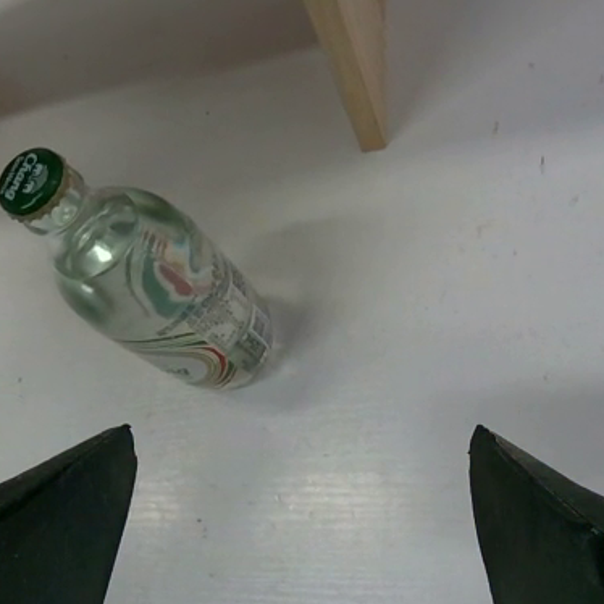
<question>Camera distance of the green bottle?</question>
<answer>25.5 cm</answer>
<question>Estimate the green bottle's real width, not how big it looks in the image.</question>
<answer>6.1 cm</answer>
